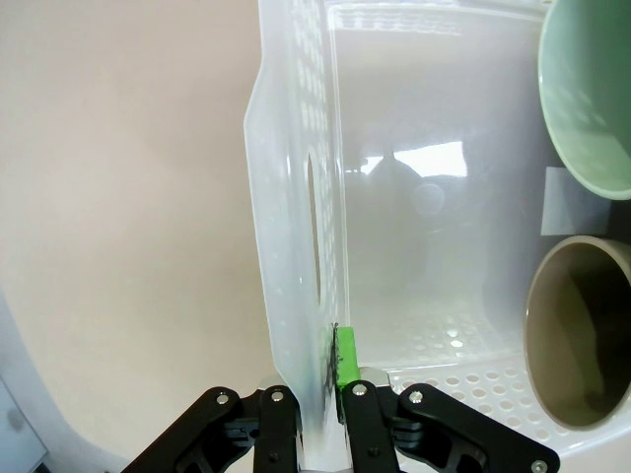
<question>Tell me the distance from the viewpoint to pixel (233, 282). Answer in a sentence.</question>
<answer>The distance from the camera to pixel (233, 282) is 22.5 centimetres.</answer>
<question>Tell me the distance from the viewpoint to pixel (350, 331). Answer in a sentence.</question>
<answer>The distance from the camera to pixel (350, 331) is 13.8 centimetres.</answer>
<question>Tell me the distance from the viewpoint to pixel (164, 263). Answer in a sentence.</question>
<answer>The distance from the camera to pixel (164, 263) is 23.2 centimetres.</answer>
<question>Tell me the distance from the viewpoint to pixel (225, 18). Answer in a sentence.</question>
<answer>The distance from the camera to pixel (225, 18) is 16.9 centimetres.</answer>
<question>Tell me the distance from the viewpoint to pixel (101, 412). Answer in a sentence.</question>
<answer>The distance from the camera to pixel (101, 412) is 32.1 centimetres.</answer>
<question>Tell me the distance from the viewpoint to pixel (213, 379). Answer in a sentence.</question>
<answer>The distance from the camera to pixel (213, 379) is 25.8 centimetres.</answer>
